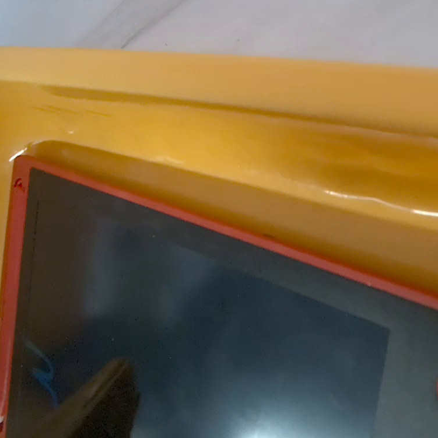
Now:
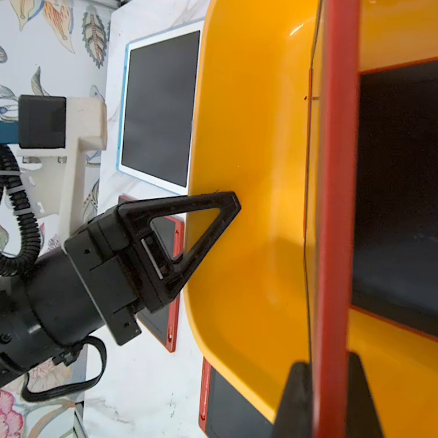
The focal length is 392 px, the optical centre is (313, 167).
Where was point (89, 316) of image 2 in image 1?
out of view
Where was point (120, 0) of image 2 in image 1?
out of view
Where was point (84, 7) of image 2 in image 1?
out of view
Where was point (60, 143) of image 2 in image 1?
out of view
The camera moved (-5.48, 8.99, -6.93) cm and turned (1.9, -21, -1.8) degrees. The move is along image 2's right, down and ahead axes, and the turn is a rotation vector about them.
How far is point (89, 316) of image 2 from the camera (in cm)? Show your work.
Match in image 1: out of view, so can't triangulate
Depth ≈ 23.1 cm
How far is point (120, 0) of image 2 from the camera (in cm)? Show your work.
Match in image 1: out of view, so can't triangulate
Depth ≈ 71.8 cm
